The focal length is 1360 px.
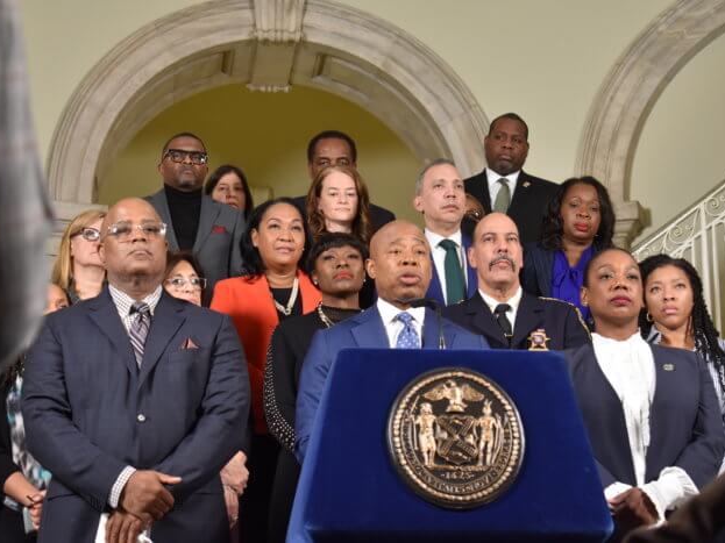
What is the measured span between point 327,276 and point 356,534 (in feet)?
7.69

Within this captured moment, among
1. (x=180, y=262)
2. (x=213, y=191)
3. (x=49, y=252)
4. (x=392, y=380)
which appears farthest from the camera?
(x=49, y=252)

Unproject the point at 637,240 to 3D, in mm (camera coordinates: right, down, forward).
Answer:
(1990, -228, 9883)

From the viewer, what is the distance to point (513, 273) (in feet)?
16.2

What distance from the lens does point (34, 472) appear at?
450 cm

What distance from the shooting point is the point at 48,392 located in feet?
12.9

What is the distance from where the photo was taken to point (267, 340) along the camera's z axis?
5022 mm

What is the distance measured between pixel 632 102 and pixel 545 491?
24.6 ft

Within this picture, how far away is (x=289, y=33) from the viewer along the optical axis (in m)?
9.88

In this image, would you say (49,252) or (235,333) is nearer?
(235,333)

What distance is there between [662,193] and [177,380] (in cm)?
684

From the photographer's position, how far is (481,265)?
197 inches

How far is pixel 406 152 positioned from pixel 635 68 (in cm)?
411

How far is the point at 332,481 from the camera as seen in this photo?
269 centimetres

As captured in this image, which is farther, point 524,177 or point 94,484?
point 524,177

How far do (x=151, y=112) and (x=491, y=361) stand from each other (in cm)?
776

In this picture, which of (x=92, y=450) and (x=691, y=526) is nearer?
(x=691, y=526)

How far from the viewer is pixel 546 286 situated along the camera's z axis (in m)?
5.69

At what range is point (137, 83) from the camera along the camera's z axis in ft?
31.7

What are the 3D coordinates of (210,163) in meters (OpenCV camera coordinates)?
(-1.49, -1.06, 13.34)

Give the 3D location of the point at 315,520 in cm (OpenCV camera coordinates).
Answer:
(-9, 48, 264)

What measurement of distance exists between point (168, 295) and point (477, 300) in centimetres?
120

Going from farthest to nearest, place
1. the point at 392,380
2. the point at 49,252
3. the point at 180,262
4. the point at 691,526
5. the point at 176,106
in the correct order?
1. the point at 176,106
2. the point at 49,252
3. the point at 180,262
4. the point at 392,380
5. the point at 691,526
